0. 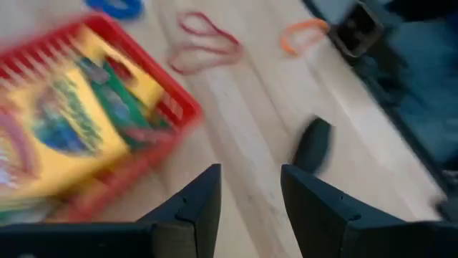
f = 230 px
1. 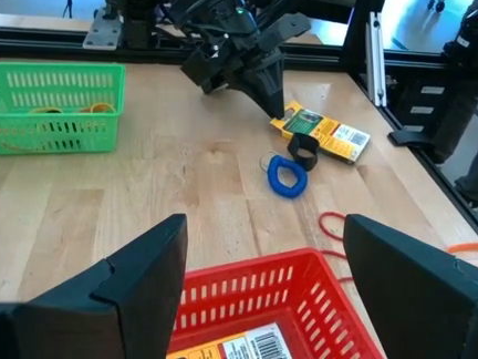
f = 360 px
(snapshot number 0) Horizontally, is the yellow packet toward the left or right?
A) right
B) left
B
